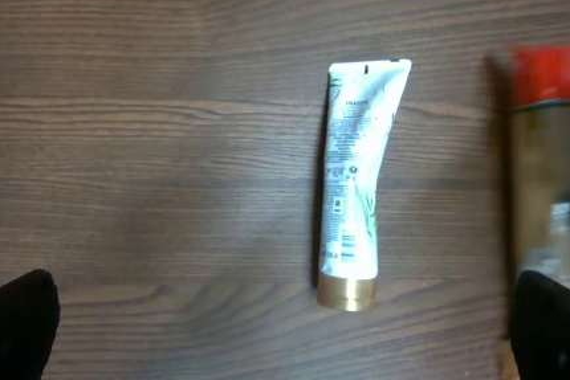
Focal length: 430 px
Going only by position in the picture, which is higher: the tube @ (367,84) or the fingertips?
the tube @ (367,84)
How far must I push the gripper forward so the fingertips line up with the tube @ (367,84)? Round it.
29 centimeters
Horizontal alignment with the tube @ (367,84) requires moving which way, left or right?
right
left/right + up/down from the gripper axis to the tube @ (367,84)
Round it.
8 centimeters right, then 5 centimeters down
